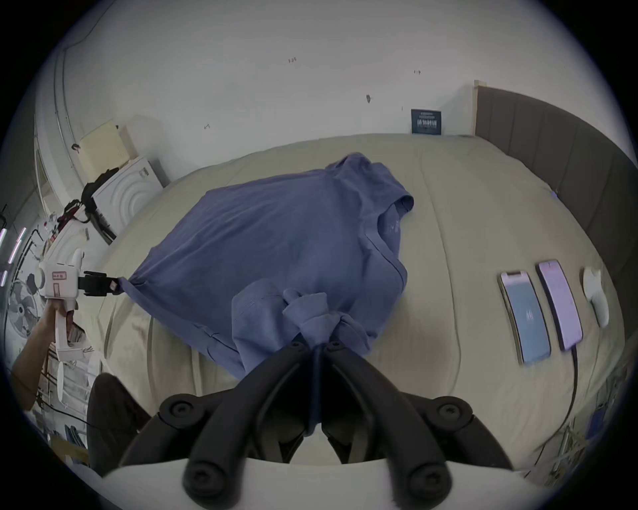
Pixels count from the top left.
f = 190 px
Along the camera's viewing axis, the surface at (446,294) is 0.21 m out.
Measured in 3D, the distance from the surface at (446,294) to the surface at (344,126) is 0.99 m.
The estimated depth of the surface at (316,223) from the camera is 0.30 m.
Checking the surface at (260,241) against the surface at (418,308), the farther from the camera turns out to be the surface at (260,241).
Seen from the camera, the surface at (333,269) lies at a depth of 0.25 m.
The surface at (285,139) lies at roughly 0.96 m from the camera.
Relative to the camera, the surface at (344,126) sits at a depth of 0.86 m.
